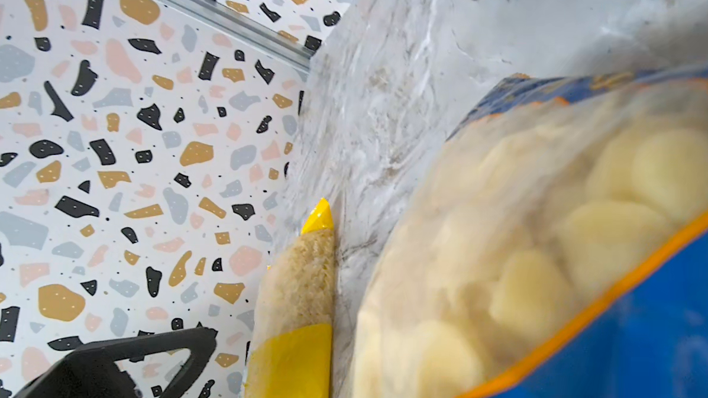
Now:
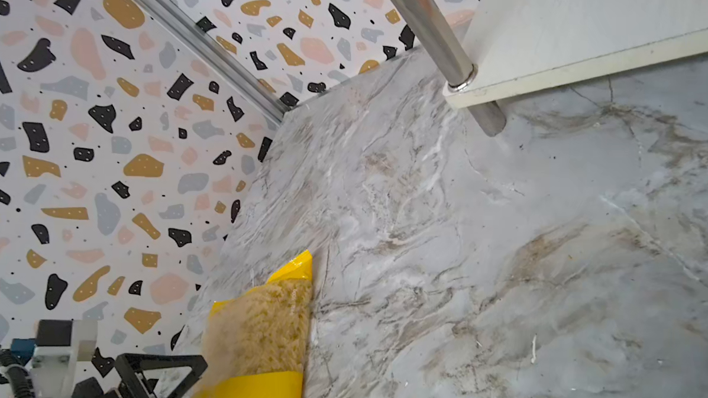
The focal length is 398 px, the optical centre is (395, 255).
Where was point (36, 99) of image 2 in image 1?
[94, 118]
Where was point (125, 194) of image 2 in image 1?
[187, 183]
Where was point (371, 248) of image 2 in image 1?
[376, 180]
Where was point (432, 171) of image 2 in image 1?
[423, 70]
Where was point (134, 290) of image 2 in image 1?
[216, 267]
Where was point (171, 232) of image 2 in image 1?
[235, 208]
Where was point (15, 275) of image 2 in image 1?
[120, 274]
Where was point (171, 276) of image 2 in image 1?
[244, 248]
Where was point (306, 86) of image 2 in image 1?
[322, 22]
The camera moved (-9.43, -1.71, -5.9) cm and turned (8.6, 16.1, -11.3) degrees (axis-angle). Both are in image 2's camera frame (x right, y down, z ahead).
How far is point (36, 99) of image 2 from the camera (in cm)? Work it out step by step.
Same point in image 1: (94, 118)
Lens distortion: small, but non-square pixels can throw off triangulation
Depth by eye ≈ 61.2 cm
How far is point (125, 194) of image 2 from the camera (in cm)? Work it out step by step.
Same point in image 1: (187, 183)
Lens distortion: small
Corrected for the turn = (187, 183) rotated by (-8.6, -16.1, 11.3) degrees = (42, 176)
Shift in x = 42 - 125 = -83 px
Pixels from centre = 42 - 395 = -353 px
Depth = (focal length · move right - pixels from centre · move ahead) / shift = (398 · (-9.43) - (-353) · (-5.9)) / (-83) = (-3753.14 - 2082.7) / (-83) = -5835.84 / (-83) = 70.3 cm
